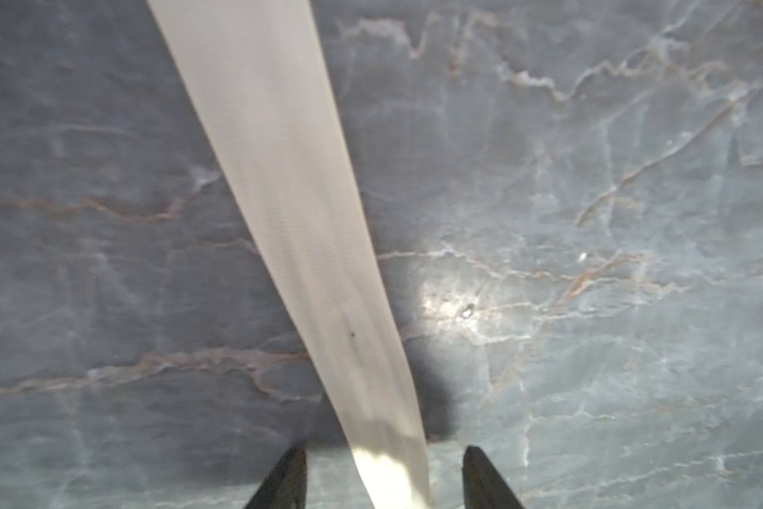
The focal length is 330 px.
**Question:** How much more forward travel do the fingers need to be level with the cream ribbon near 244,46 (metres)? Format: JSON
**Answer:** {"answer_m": 0.007}

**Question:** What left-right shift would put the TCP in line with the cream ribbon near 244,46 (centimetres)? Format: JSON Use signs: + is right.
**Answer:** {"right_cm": -2.2}

